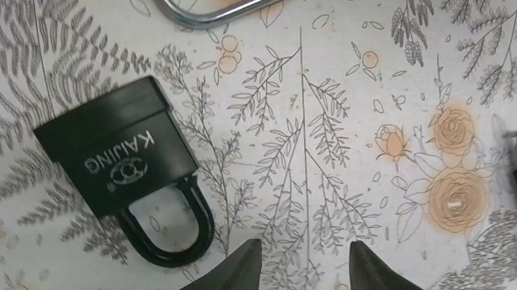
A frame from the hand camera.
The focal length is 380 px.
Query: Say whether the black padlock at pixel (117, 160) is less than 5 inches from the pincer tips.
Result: yep
